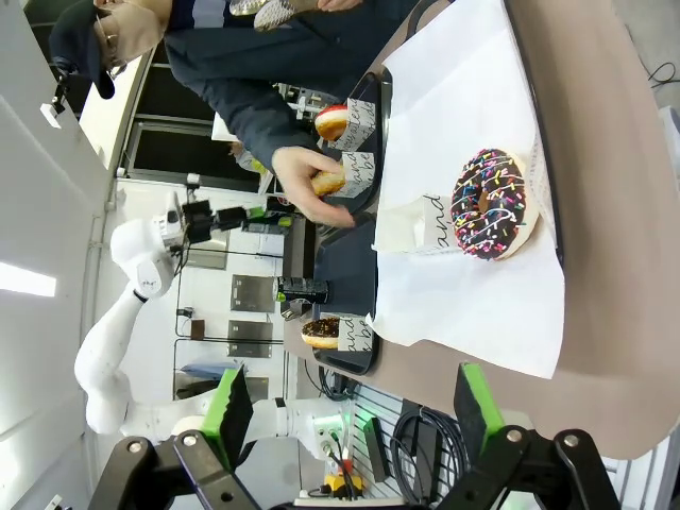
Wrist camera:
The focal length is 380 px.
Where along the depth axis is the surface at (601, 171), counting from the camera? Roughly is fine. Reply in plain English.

Looking through the camera, the surface at (601, 171) is about 24 cm away.

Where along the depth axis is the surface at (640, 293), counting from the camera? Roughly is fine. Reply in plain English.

Looking through the camera, the surface at (640, 293) is about 21 cm away.

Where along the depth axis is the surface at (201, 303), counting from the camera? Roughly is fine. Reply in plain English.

Looking through the camera, the surface at (201, 303) is about 293 cm away.

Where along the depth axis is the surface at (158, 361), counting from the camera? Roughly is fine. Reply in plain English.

Looking through the camera, the surface at (158, 361) is about 275 cm away.

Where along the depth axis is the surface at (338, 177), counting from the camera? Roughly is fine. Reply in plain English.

Looking through the camera, the surface at (338, 177) is about 61 cm away.

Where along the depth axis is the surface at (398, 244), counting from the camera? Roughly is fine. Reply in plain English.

Looking through the camera, the surface at (398, 244) is about 45 cm away.

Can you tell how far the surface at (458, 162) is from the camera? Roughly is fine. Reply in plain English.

The surface at (458, 162) is at a depth of 41 cm.

